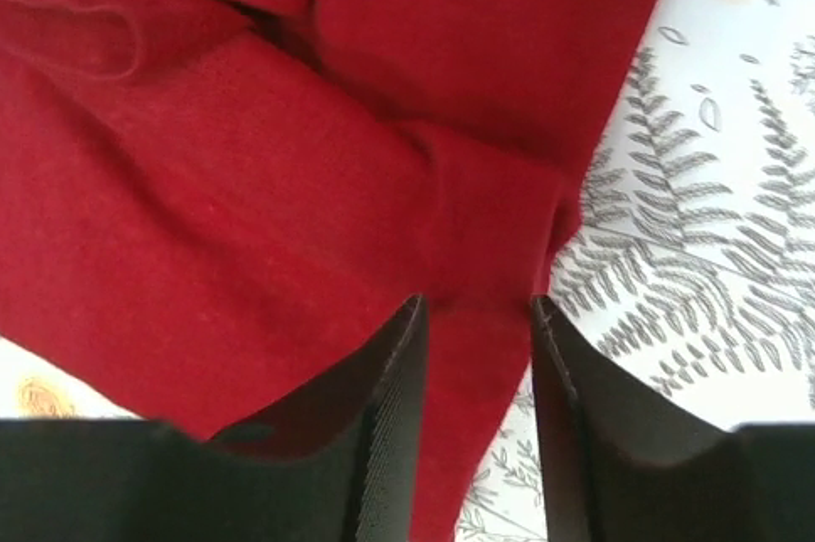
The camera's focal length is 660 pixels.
Q1. I need the distance from the fingertips to the red cloth seen at 287,69. (in cm)
A1. About 7.8 cm straight-line.

